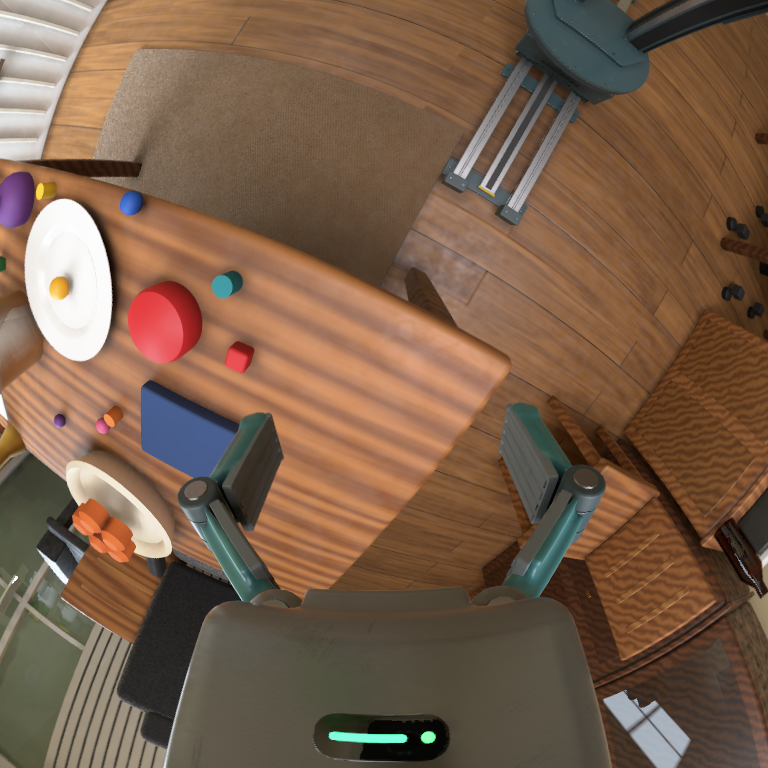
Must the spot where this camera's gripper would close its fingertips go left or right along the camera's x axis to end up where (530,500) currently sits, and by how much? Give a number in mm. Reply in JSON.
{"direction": "right", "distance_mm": 48}

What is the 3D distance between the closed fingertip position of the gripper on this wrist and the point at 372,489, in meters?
0.377

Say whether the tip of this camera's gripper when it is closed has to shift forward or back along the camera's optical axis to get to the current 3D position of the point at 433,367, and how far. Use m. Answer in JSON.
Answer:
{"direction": "forward", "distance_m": 0.249}

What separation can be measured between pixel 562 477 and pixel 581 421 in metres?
1.489

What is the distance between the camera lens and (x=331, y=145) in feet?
2.700

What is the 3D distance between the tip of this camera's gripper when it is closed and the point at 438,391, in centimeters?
27.2

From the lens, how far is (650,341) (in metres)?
1.103

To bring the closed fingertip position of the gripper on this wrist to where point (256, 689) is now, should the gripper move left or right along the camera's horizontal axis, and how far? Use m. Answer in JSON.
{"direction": "left", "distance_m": 0.022}

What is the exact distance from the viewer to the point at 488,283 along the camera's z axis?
104.2cm

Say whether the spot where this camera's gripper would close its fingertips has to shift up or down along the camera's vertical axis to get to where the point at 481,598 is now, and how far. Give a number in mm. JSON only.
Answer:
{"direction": "down", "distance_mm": 26}

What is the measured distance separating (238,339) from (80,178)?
14.64 inches

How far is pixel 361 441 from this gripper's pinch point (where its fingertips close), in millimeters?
311

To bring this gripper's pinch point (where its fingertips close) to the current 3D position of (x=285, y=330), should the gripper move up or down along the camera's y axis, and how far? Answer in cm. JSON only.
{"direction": "up", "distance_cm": 8.2}

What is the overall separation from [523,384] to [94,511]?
4.562 feet

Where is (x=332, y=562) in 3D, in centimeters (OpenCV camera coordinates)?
(-10.5, 36.5, 59.7)

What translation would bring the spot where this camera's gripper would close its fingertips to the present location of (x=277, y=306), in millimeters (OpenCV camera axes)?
(-123, -108, 217)

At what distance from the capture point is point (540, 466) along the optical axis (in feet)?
0.313

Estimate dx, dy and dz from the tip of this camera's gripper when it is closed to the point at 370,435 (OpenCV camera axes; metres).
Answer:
(-0.020, 0.049, 0.299)

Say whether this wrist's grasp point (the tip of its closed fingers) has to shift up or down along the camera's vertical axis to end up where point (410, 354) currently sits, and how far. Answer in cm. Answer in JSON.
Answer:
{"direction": "up", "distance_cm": 5.4}

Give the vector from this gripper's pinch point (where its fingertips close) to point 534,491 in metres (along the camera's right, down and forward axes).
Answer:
(0.049, 0.016, -0.036)
